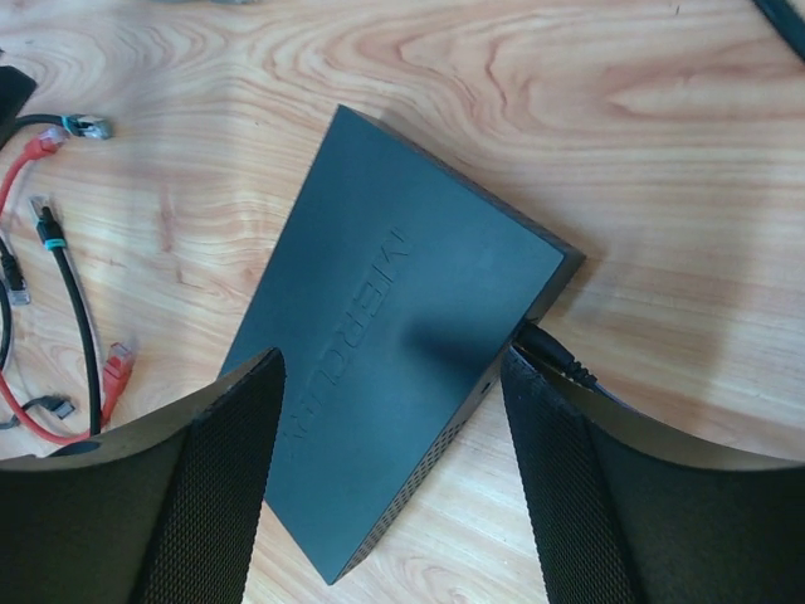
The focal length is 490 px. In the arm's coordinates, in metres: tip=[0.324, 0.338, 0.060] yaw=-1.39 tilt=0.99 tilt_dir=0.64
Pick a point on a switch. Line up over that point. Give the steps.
Switch: at (403, 290)
Spot straight below the gripper: (422, 359)
Offset right in the picture ~ -0.007 m
Offset up in the picture ~ 0.023 m
Picture right, in the arm's axes = (cos(yaw), sin(yaw)) = (cos(-1.39), sin(-1.39)) = (0.180, -0.984)
Picture up, in the arm's axes = (-sin(yaw), cos(yaw)) = (0.984, 0.180)
Move = offset right * picture right + offset up * picture up = -0.007 * (0.180, -0.984) + 0.023 * (0.984, 0.180) = (0.021, 0.011) m
Target = tip + move = (0.324, 0.338) + (0.021, 0.011) = (0.345, 0.349) m
Distance to move = sqrt(0.021**2 + 0.011**2) = 0.024 m
Lined up before moving (within 0.02 m)? 0.024 >= 0.02, so no
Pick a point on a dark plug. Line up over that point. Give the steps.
Dark plug: at (550, 350)
Spot straight below the gripper: (422, 359)
Offset right in the picture ~ 0.041 m
Offset up in the picture ~ 0.005 m
Picture right, in the arm's axes = (cos(yaw), sin(yaw)) = (cos(-1.39), sin(-1.39)) = (0.180, -0.984)
Picture up, in the arm's axes = (-sin(yaw), cos(yaw)) = (0.984, 0.180)
Move = offset right * picture right + offset up * picture up = 0.041 * (0.180, -0.984) + 0.005 * (0.984, 0.180) = (0.012, -0.039) m
Target = tip + move = (0.324, 0.338) + (0.012, -0.039) = (0.336, 0.299) m
Distance to move = sqrt(0.012**2 + (-0.039)**2) = 0.041 m
Lined up before moving (within 0.02 m)? 0.041 >= 0.02, so no
